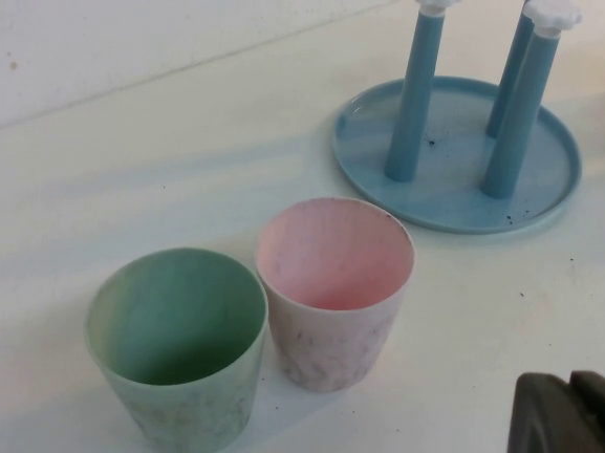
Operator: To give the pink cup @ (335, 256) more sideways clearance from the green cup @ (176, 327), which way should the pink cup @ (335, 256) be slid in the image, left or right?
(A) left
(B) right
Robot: (B)
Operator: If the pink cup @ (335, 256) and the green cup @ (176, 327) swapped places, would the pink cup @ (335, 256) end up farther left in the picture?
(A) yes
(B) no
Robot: (A)
